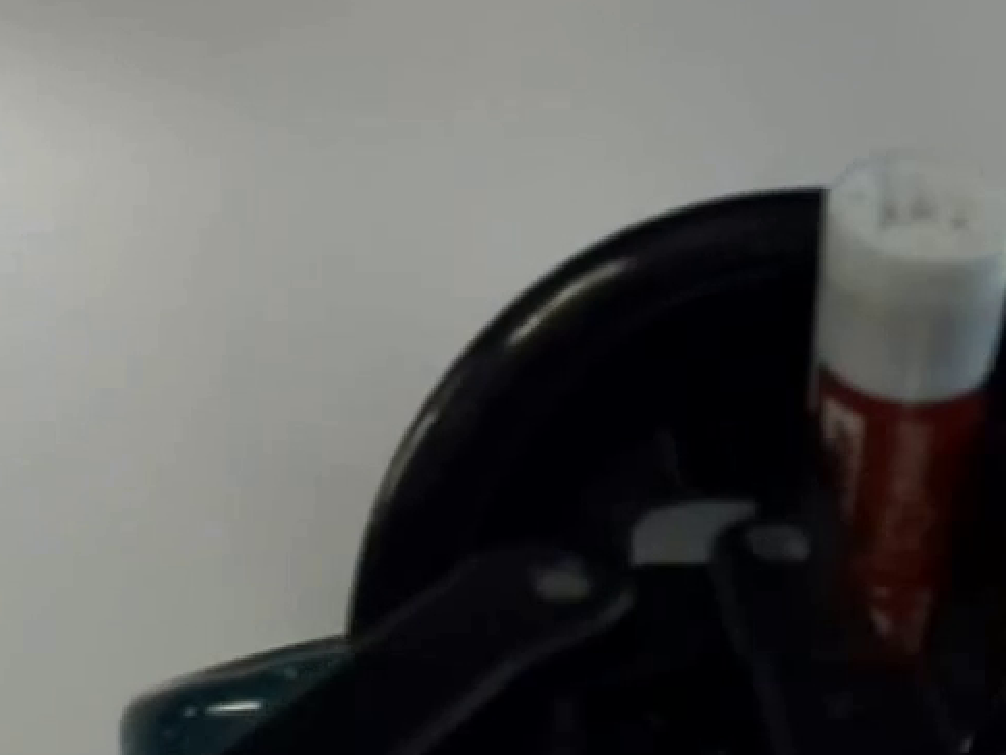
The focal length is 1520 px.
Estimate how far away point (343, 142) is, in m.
0.259
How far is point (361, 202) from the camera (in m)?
0.257
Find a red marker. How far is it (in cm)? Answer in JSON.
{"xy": [924, 229], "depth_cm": 15.4}
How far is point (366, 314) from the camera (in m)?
0.254
